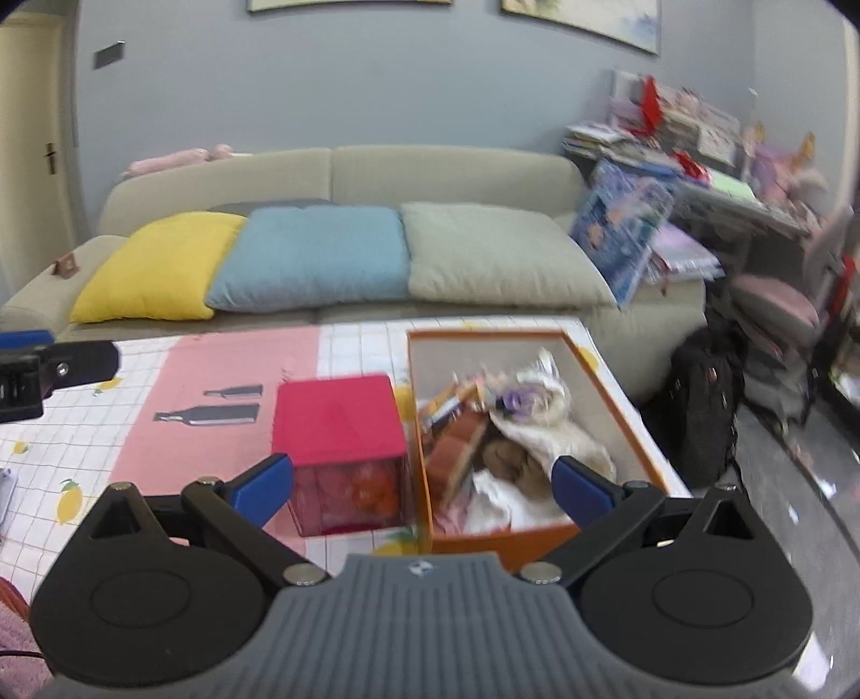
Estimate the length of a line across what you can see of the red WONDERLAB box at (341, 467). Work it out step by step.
True size ≈ 15.6 cm
Edges: (331, 379), (349, 531)
Size in the image = √((349 − 331)² + (531 − 379)²) = 153 px
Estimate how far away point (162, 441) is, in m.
0.466
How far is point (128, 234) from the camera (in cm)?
117.9
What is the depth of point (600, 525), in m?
0.070
